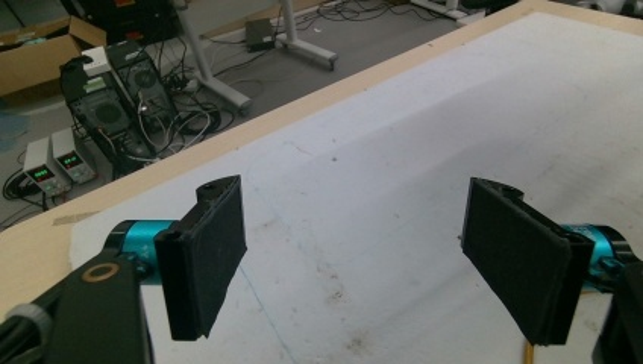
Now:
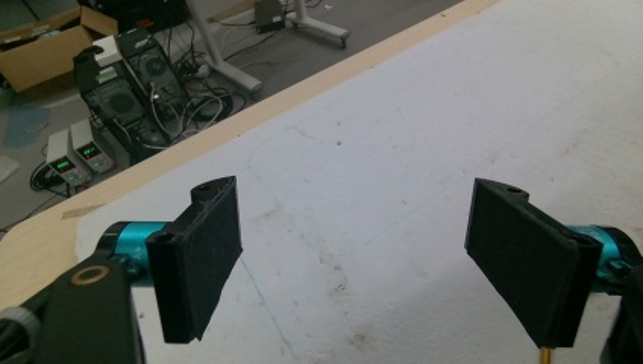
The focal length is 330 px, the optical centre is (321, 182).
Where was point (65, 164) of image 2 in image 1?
[44, 173]
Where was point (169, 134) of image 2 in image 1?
[154, 146]
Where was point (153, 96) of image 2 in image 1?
[141, 108]
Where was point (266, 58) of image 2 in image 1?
[255, 76]
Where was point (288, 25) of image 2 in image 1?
[278, 45]
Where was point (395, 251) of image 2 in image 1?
[389, 261]
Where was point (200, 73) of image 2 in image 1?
[189, 87]
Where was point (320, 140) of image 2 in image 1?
[317, 155]
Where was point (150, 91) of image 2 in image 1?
[138, 103]
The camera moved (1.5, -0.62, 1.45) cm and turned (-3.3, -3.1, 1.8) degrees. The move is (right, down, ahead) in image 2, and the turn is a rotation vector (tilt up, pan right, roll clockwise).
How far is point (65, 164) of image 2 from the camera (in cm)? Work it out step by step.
In image 1: (44, 173)
Lens distortion: small
Corrected for the turn = (44, 173) rotated by (3.3, 3.1, -1.8) degrees = (72, 163)
Shift in x = 72 − 65 = 7 px, too small to triangulate
Depth ≈ 130.9 cm
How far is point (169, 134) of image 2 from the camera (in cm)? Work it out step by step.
In image 1: (154, 146)
Lens distortion: small
Corrected for the turn = (154, 146) rotated by (3.3, 3.1, -1.8) degrees = (173, 133)
Shift in x = 173 − 169 = 4 px, too small to triangulate
Depth ≈ 143.0 cm
